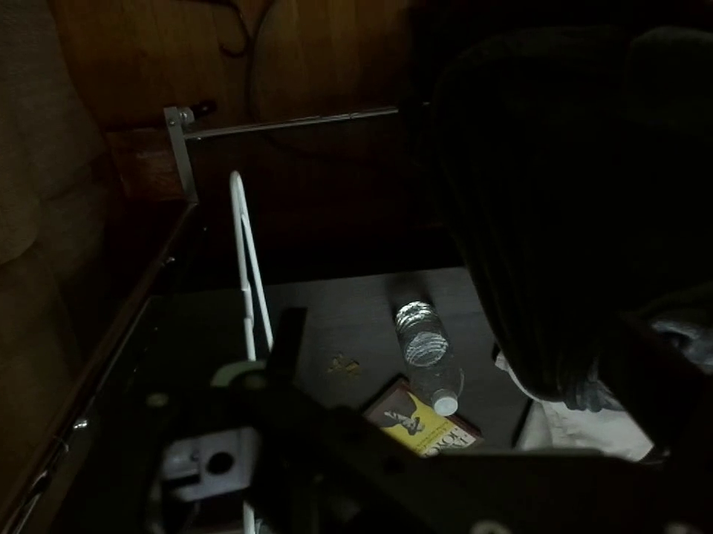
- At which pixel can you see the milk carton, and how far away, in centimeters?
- No milk carton in view, so I can't say.
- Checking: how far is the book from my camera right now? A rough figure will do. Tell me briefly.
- Looks like 85 cm.
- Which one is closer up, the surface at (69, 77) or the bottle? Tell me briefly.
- Looks like the bottle.
